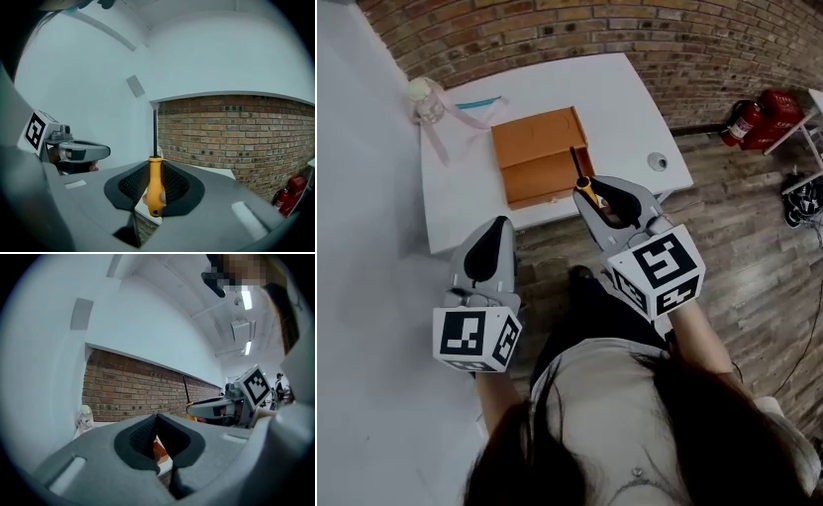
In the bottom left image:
I need the actual distance from point (98, 351) to point (186, 351), not the on-screen one. Use cm.
126.6 centimeters
What's the camera depth reading for point (128, 415)? Use cm.
72.3 centimeters
How far does point (94, 377) lie from the point of view of this shot? Use cm.
55.9 centimeters
Point (186, 351) or point (128, 357): which one is nearer the camera?
point (128, 357)
Along the viewing direction, how far away is point (98, 351)? Use cm.
58.0 centimeters
Point (97, 367): more than 86 centimeters from the lens or not?
no
Compute the depth of point (122, 417) in camera coordinates. Use cm.
67.9 centimeters
